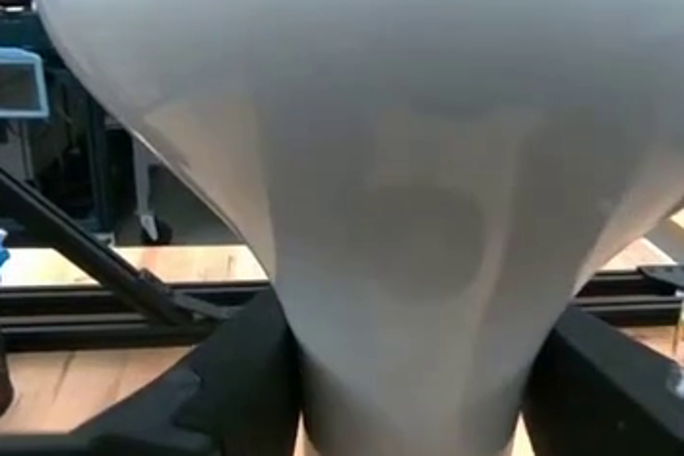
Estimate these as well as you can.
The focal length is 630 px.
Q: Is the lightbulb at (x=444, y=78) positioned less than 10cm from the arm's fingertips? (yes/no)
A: yes
